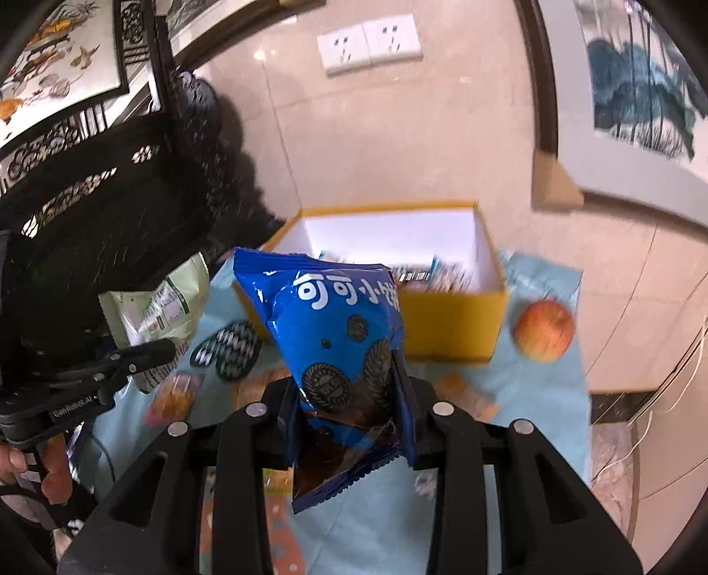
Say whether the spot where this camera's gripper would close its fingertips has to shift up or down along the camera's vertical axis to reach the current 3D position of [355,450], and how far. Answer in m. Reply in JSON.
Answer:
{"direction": "down", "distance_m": 0.022}

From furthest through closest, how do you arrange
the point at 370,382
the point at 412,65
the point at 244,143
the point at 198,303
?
the point at 244,143 > the point at 412,65 > the point at 198,303 > the point at 370,382

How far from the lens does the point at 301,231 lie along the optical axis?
0.507 m

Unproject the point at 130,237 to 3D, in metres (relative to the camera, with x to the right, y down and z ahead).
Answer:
(-0.432, -0.102, 0.400)

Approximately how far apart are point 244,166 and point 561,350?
0.689 m

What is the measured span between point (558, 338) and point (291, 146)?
55.7 centimetres

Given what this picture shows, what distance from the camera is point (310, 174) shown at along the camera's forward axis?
522 millimetres

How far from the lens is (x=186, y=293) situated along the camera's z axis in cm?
17.7

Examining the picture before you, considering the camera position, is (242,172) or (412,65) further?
(242,172)

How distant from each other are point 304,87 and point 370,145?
0.567ft

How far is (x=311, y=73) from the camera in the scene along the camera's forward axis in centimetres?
37.7

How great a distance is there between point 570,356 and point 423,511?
268mm

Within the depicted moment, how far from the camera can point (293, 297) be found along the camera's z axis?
8.6 centimetres

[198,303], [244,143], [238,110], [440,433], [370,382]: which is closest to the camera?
[440,433]

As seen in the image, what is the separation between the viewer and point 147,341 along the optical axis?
145mm

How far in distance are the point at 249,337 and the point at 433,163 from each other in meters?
0.431

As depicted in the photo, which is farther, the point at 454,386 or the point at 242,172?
the point at 242,172

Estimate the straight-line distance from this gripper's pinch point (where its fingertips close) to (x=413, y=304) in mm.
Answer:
150

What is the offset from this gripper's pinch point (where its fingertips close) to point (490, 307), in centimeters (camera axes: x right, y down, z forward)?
(13.4, -1.9, 11.1)

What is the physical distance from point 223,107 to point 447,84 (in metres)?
0.474

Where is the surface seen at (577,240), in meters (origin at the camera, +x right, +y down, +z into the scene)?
(0.439, -0.095, 0.387)

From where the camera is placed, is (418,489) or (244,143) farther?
(244,143)

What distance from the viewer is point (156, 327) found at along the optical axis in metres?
0.152

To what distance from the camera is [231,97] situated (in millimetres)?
446

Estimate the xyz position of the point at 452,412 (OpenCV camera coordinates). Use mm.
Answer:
(30, 36, 70)

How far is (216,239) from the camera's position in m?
0.587

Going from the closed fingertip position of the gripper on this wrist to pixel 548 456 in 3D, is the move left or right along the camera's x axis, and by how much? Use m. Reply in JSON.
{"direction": "right", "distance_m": 0.051}
